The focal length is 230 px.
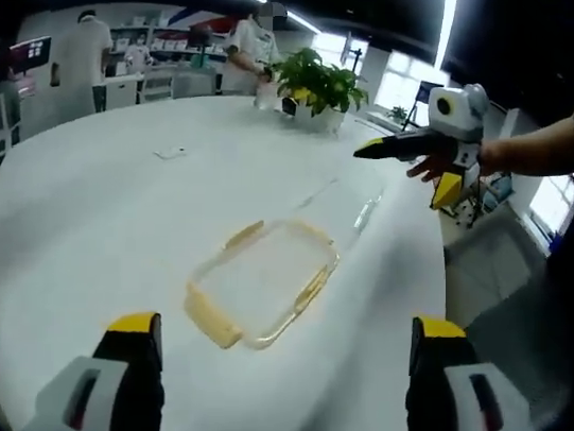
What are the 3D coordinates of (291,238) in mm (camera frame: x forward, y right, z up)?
(309, 6, -31)

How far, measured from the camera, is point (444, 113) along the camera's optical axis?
0.21 m

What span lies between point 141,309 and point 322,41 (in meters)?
6.70

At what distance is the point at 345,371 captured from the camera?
0.565ft

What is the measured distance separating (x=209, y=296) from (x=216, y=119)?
661 millimetres

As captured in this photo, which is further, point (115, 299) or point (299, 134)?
point (299, 134)

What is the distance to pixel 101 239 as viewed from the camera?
21.2 cm

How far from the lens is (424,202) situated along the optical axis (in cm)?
57.5

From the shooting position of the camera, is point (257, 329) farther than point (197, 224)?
No

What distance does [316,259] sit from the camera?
0.943 feet

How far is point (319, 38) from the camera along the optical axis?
4.69 meters

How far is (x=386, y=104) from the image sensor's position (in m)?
4.75

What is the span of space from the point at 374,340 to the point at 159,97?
309.1 centimetres

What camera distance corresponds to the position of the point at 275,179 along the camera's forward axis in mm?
433

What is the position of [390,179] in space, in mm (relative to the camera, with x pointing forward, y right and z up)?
(627, 317, 108)

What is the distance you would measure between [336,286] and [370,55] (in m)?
6.32

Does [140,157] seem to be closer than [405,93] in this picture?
Yes

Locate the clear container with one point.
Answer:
[262,283]
